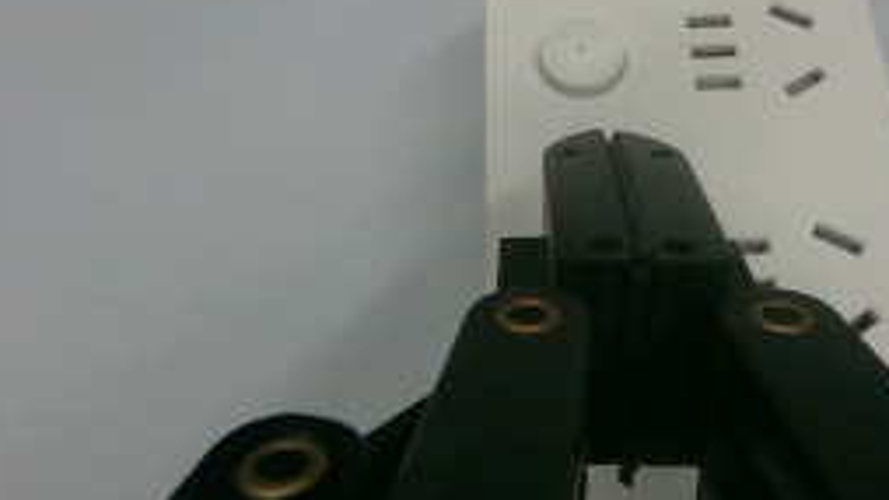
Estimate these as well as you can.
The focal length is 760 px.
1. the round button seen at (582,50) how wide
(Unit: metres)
0.014 m
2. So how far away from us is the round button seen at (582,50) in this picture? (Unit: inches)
5.2 in
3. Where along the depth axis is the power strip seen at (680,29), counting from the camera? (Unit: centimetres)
13.4 cm
